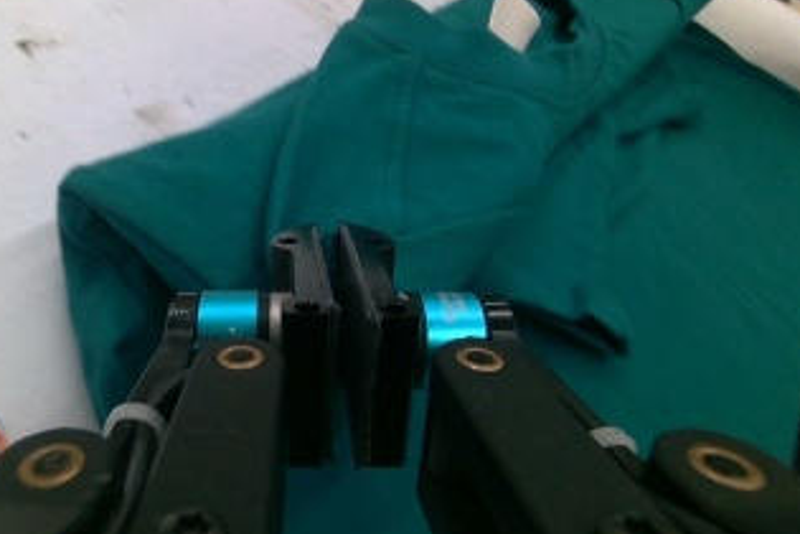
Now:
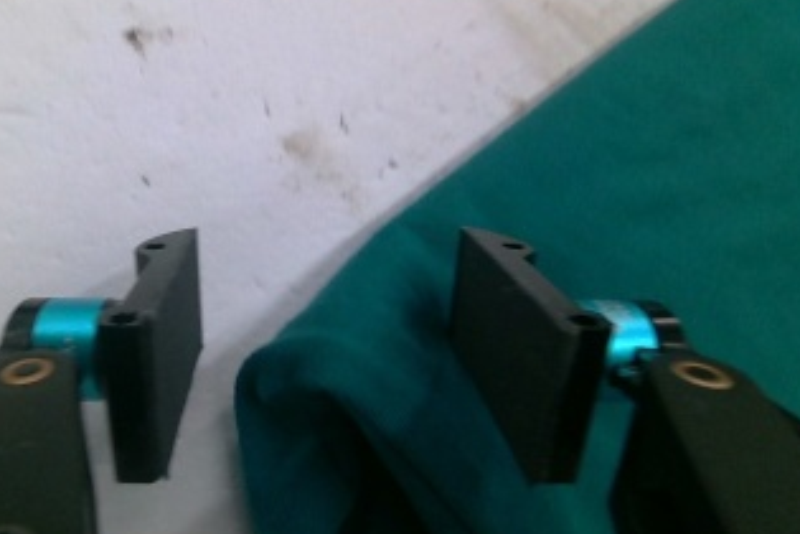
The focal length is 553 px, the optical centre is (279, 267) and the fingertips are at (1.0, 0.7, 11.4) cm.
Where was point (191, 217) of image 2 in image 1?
[58, 158]
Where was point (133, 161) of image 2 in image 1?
[15, 123]
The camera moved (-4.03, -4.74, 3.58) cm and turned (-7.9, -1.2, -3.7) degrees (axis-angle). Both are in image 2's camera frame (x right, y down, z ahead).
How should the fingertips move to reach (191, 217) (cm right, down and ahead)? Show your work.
Match in image 1: (58, 158)
Lens distortion: small
Without the rotation = (58, 158) rotated by (7.9, 1.2, 3.7) degrees = (73, 63)
Shift in y = 63 − 217 = -154 px
Pixels from centre = 63 − 267 = -204 px
Depth = (focal length × move down − pixels from centre × move ahead) / shift = (553 × (-4.74) − (-204) × 3.58) / (-154) = (-2621.22 − (-730.32)) / (-154) = -1890.9 / (-154) = 12.3 cm
Right of the camera = (x − centre x) × depth / focal length = (191 − 279) × 12.3 / 553 = -2.0 cm
Down from the camera = (y − centre y) × depth / focal length = (217 − 267) × 12.3 / 553 = -1.1 cm
Offset = (right, down, depth) − fingertips = (-2.0, -1.1, 12.3) − (1.0, 0.7, 11.4) = (-3.0, -1.8, 0.9) cm
Would closing now pinch that exact spot? maybe
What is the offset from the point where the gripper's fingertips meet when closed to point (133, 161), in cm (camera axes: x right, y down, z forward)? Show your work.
Match in image 1: (15, 123)
Lens distortion: small
Without the rotation = (15, 123) rotated by (7.9, 1.2, 3.7) degrees = (29, 22)
Shift in y = 22 − 161 = -139 px
Pixels from centre = 22 − 267 = -245 px
Depth = (focal length × move down − pixels from centre × move ahead) / shift = (553 × (-4.74) − (-245) × 3.58) / (-139) = (-2621.22 − (-877.1)) / (-139) = -1744.12 / (-139) = 12.5 cm
Right of the camera = (x − centre x) × depth / focal length = (133 − 279) × 12.5 / 553 = -3.3 cm
Down from the camera = (y − centre y) × depth / focal length = (161 − 267) × 12.5 / 553 = -2.4 cm
Offset = (right, down, depth) − fingertips = (-3.3, -2.4, 12.5) − (1.0, 0.7, 11.4) = (-4.3, -3.1, 1.1) cm
Would closing now pinch that exact spot? no
